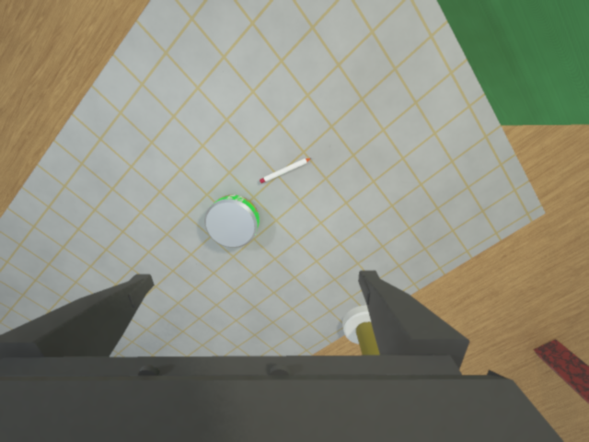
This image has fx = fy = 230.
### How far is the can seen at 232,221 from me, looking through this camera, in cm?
36.5

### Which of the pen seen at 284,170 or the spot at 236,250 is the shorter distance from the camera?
pen seen at 284,170

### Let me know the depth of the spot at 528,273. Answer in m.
1.540

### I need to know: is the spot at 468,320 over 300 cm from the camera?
Nope.

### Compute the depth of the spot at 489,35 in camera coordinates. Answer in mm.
522

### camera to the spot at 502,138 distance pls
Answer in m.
0.349

